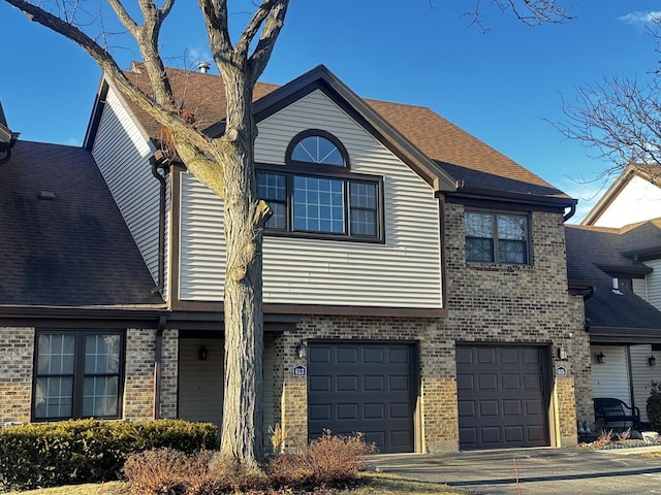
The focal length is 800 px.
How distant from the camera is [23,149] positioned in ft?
63.6

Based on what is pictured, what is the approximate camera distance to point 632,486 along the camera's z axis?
12.4 metres

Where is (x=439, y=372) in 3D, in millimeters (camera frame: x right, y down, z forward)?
(2319, 2671, 17094)

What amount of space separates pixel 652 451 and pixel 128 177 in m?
12.6

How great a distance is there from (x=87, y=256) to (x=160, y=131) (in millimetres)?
2962

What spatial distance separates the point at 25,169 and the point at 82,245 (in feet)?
11.3

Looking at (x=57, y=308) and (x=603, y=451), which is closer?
(x=57, y=308)

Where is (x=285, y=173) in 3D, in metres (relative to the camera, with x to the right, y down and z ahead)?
(-0.90, -1.47, 16.03)

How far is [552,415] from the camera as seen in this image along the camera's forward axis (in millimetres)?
18297

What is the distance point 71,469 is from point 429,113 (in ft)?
48.0

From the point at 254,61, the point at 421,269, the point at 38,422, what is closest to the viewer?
the point at 254,61

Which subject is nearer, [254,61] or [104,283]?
[254,61]

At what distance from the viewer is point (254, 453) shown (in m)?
9.72

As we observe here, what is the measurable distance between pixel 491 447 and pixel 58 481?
985 centimetres

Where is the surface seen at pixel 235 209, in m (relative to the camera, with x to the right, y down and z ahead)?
(-1.21, -0.48, 10.27)

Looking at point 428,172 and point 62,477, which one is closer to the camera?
point 62,477

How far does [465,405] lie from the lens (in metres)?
17.6

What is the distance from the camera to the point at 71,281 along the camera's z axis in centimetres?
1482

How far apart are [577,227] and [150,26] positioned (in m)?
19.0

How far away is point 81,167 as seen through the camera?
19531 millimetres

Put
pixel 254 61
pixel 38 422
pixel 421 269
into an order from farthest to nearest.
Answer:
pixel 421 269 > pixel 38 422 > pixel 254 61

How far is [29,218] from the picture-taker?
1617 centimetres

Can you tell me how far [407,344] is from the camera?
56.3ft
